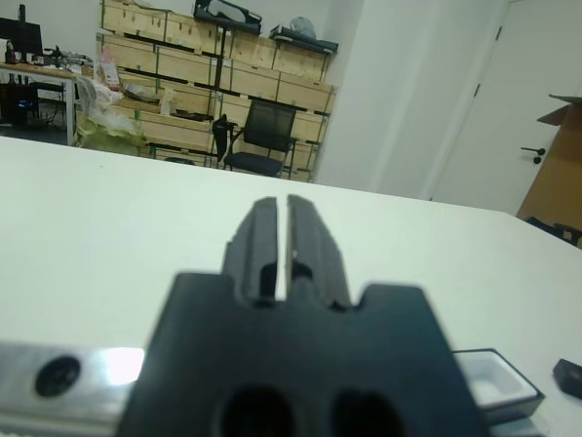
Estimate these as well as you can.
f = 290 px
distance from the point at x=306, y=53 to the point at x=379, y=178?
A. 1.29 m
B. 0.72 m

A.

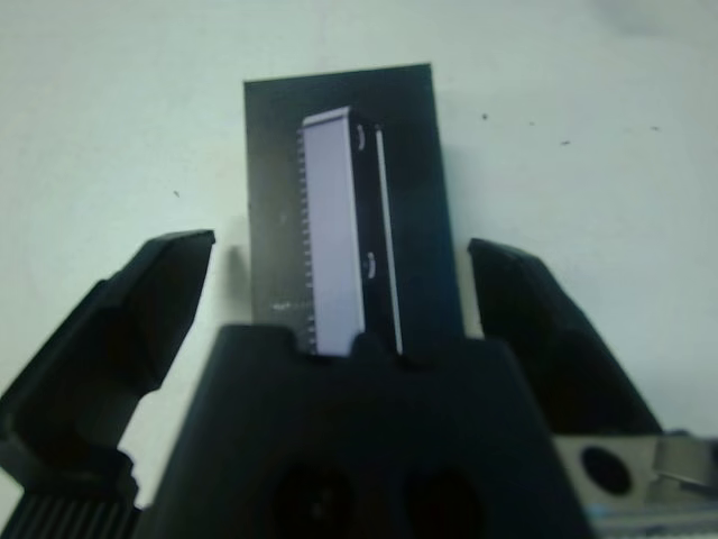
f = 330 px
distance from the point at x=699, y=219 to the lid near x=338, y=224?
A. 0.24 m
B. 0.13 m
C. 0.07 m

B.

